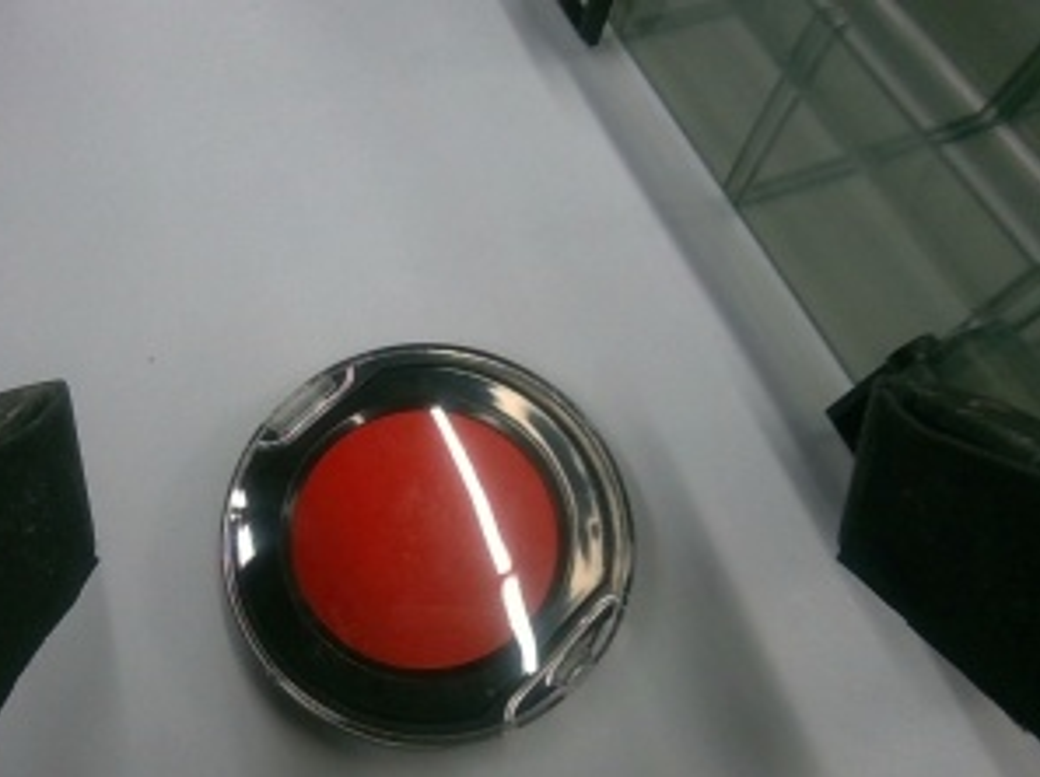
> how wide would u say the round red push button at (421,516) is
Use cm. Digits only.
4.0
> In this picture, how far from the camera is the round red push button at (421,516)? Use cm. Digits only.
11.6
